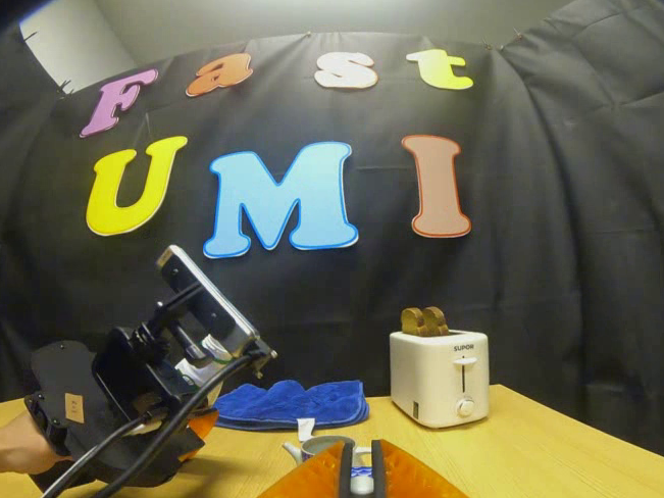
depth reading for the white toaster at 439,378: 17 inches
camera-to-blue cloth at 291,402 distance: 20 inches
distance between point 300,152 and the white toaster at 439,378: 27 inches
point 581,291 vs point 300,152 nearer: point 581,291
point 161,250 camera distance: 29 inches
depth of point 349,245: 29 inches
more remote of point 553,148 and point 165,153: point 165,153
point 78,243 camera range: 29 inches
